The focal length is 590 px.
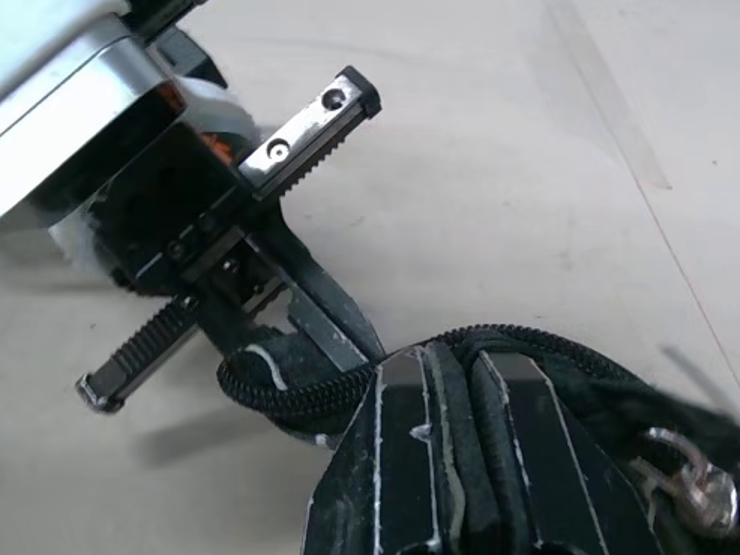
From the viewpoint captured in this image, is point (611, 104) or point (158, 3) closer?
point (158, 3)

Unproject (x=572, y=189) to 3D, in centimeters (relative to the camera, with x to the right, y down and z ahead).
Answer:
(10.4, -4.5, 30.2)

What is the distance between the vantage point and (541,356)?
9.6 cm

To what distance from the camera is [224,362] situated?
141 millimetres

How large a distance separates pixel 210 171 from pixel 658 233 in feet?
0.772

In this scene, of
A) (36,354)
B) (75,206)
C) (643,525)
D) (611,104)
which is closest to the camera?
(643,525)

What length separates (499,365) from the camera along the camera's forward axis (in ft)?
0.266

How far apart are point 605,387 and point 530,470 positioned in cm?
3.3

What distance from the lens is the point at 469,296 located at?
9.72 inches

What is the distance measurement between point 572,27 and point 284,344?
0.365 m

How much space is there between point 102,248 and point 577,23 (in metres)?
0.385

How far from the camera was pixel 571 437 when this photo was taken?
0.067 meters

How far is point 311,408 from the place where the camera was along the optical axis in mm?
120

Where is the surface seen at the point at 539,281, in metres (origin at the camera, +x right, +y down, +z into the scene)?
(0.075, 0.002, 0.260)

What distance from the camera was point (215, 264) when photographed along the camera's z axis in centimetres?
15.7

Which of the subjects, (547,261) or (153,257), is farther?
(547,261)

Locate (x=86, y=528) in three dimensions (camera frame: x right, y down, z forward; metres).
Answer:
(-0.085, 0.076, 0.176)

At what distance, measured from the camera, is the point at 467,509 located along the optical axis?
59 millimetres

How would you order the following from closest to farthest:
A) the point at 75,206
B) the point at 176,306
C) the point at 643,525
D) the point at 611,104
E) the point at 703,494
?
1. the point at 643,525
2. the point at 703,494
3. the point at 75,206
4. the point at 176,306
5. the point at 611,104

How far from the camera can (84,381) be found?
0.554 ft

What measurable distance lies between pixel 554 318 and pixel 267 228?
0.143 m

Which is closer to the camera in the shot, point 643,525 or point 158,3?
point 643,525

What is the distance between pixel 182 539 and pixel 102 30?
0.466 feet
